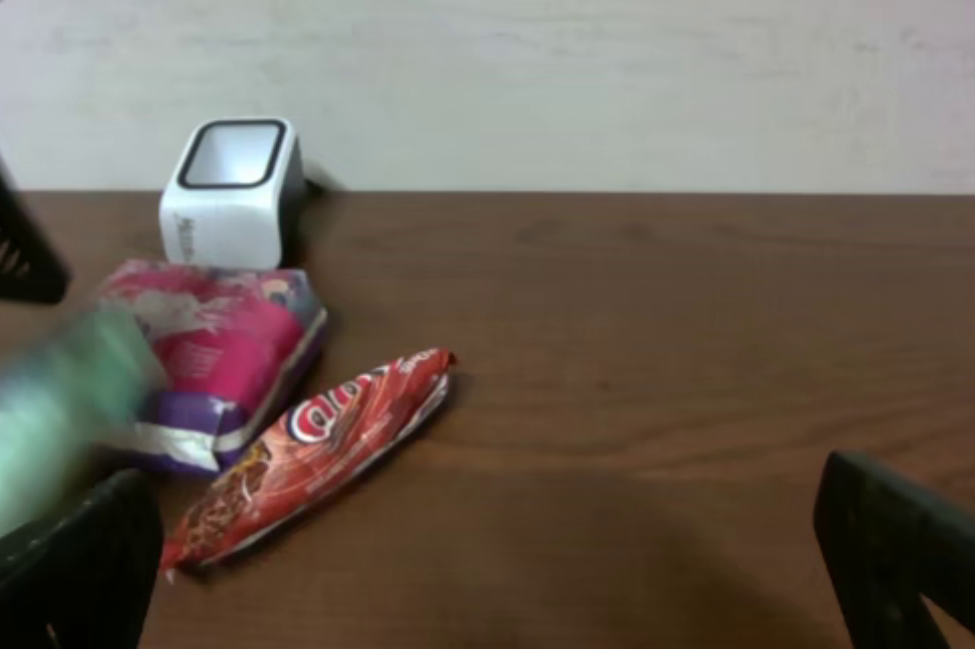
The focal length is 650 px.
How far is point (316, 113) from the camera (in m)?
0.585
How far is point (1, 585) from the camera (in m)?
0.066
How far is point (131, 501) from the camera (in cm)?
8.7
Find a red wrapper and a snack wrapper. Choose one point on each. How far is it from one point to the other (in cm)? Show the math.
Red wrapper: pixel (340, 428), depth ≈ 30.2 cm
Snack wrapper: pixel (232, 320), depth ≈ 33.1 cm
Gap in the image plane ≈ 7.8 cm
Depth gap = 33.1 - 30.2 = 2.9 cm
Straight-line distance = √(gap in the image plane² + depth gap²) = √(7.8² + 2.9²) = 8.3 cm
